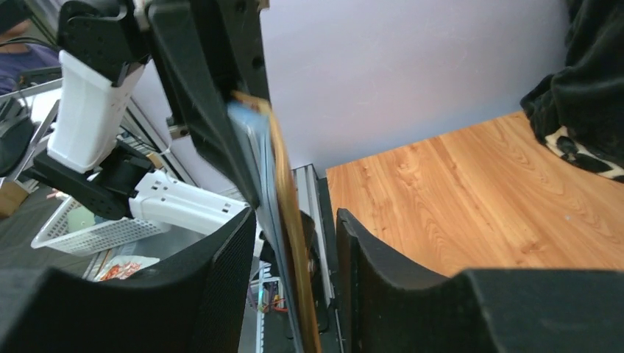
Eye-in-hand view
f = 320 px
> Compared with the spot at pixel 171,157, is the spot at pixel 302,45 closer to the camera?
Yes
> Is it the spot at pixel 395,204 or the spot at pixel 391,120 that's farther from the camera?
The spot at pixel 391,120
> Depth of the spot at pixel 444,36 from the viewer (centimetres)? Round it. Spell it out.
Sixty-one centimetres
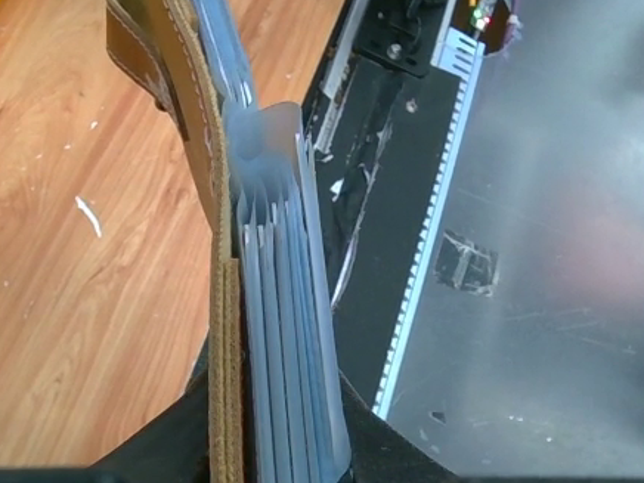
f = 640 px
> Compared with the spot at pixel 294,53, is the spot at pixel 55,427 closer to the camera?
Yes
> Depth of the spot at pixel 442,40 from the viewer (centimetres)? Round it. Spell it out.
Sixty centimetres
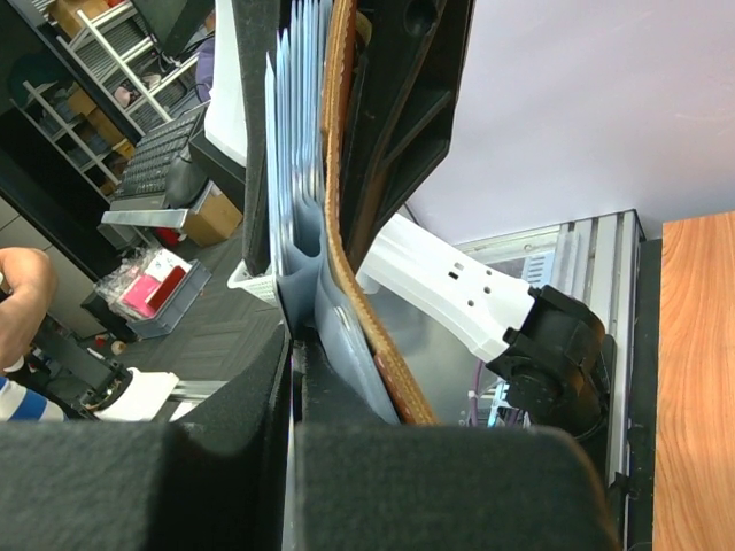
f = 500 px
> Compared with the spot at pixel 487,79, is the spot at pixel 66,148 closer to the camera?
No
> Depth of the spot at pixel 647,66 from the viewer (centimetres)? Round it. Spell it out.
Fifty-four centimetres
